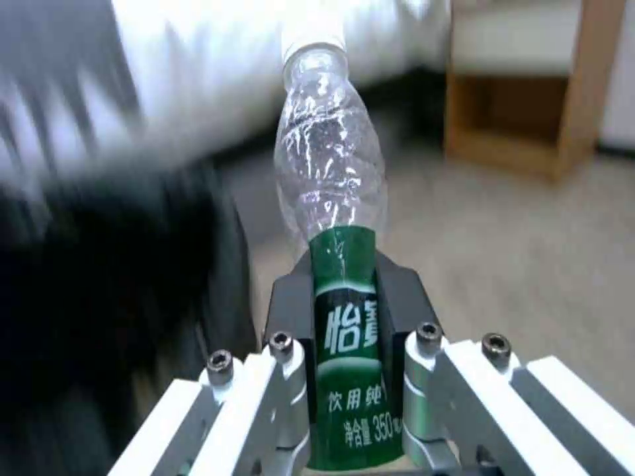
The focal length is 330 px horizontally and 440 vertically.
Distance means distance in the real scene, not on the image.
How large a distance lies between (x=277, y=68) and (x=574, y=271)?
29.72 inches

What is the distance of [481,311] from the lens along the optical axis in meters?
0.658

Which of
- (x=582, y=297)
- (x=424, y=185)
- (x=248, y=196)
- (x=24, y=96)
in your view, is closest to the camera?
(x=24, y=96)

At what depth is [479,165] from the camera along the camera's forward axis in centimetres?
118.7

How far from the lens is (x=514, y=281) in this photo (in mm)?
710

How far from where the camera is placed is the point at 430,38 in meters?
1.050

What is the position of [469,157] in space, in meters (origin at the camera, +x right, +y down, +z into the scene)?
(0.568, -0.216, 1.205)

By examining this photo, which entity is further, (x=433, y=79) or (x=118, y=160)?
(x=433, y=79)

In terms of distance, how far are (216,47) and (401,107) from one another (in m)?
0.707

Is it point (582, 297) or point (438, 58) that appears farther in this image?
point (438, 58)

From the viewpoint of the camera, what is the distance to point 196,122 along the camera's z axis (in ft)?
2.316

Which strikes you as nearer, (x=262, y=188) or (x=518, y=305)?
(x=518, y=305)

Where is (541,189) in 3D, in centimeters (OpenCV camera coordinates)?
(69.9, -10.5, 100.6)

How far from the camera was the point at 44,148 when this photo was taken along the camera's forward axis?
552mm

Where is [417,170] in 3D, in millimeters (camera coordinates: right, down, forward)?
(385, -184, 1247)

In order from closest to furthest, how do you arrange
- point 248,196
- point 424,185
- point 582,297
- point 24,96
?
point 24,96, point 582,297, point 248,196, point 424,185

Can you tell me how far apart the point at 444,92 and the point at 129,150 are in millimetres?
1120

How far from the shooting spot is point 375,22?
3.056ft

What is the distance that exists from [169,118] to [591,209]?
1.087m

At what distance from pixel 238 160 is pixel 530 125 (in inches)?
42.71

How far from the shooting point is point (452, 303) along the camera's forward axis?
68.6 cm

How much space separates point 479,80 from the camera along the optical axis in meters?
1.276

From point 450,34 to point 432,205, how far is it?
18.44 inches
